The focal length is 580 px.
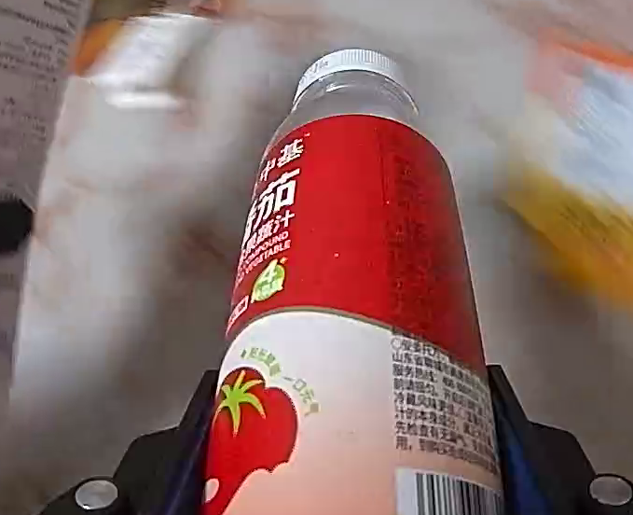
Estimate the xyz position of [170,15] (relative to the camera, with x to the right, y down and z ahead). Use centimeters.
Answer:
(-12.0, -19.3, 42.2)

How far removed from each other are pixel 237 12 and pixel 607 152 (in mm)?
281

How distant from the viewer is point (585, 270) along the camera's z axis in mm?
261

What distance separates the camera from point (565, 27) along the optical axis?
1.035 ft

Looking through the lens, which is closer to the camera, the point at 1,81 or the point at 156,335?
the point at 1,81

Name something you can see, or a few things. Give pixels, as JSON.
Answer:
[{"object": "white cap", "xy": [350, 62]}]

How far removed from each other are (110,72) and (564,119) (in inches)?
13.23

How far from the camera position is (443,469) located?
75mm

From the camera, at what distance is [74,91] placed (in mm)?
425

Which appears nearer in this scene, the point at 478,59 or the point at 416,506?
the point at 416,506

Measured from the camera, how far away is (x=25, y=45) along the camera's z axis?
162 millimetres

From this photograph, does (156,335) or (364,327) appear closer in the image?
(364,327)

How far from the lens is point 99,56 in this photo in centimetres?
43.1

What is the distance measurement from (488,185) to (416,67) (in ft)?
0.310

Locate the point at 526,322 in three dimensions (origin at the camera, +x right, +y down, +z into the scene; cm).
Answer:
(10.1, 3.2, 26.3)

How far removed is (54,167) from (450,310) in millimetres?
382

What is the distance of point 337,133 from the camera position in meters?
0.126

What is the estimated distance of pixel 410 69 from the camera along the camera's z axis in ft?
1.105
